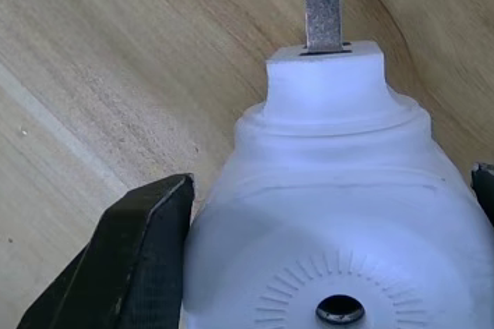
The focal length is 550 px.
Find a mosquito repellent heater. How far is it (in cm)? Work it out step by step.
Location: (342, 292)
Edge pixels: (203, 208), (479, 208)
Size in the image = 479 − 203 = 276 px
Actual size ≈ 4.5 cm
Depth = focal length × actual size / size in the image = 550 × 4.5 / 276 = 9.0 cm
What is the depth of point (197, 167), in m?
0.128
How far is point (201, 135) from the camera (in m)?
0.125
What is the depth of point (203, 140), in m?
0.126
